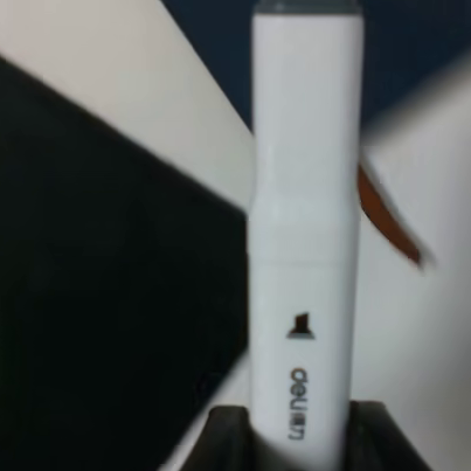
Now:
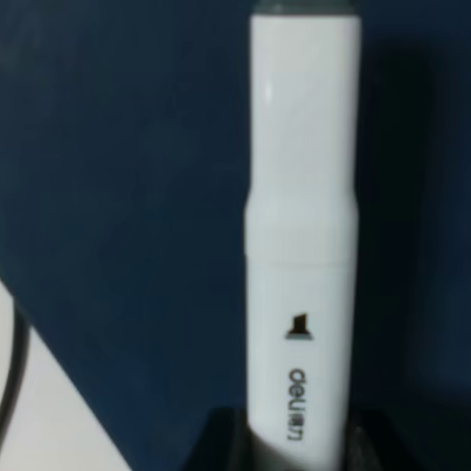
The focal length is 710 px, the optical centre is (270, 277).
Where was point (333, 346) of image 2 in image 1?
moved
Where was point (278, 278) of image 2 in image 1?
moved
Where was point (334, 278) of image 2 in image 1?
moved
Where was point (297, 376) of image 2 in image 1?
moved
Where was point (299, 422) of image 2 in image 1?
moved
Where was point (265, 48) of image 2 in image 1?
moved
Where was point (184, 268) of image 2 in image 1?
out of view
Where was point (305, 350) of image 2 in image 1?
moved
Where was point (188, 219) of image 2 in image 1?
out of view
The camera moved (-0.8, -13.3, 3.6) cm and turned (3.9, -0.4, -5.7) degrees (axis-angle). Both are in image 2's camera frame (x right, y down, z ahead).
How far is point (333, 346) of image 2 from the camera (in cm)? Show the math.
Match in image 1: it moved, so can't triangulate
Depth ≈ 9.8 cm
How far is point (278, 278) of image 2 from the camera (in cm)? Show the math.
Match in image 1: it moved, so can't triangulate
Depth ≈ 9.4 cm
